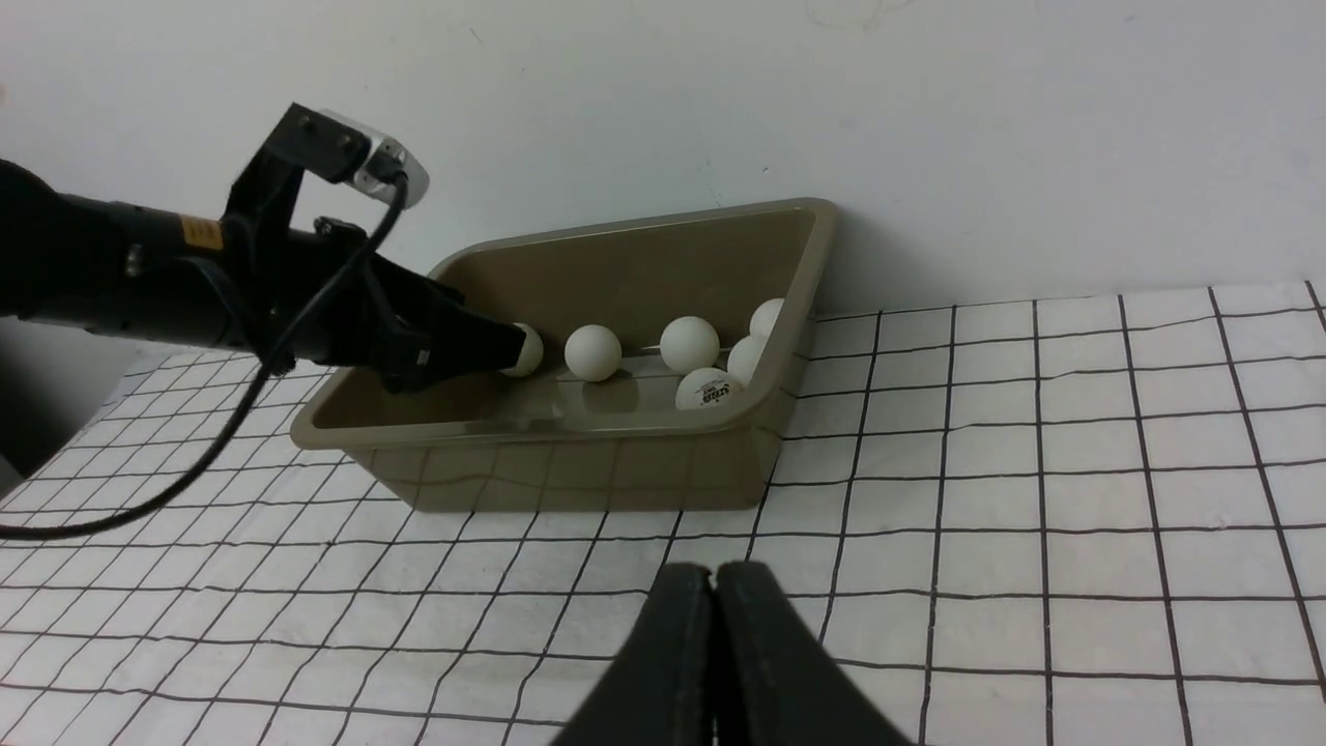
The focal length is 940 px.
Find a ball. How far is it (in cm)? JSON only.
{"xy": [592, 353], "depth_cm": 64.3}
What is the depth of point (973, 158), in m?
0.55
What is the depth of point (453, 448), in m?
0.52
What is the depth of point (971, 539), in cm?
45.4
